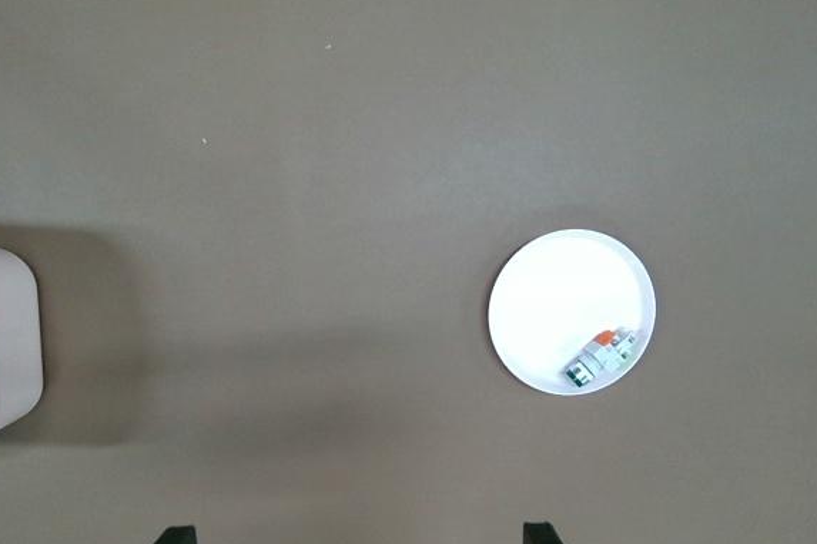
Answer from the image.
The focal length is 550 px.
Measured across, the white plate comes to 7 inches.
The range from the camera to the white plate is 24 inches.
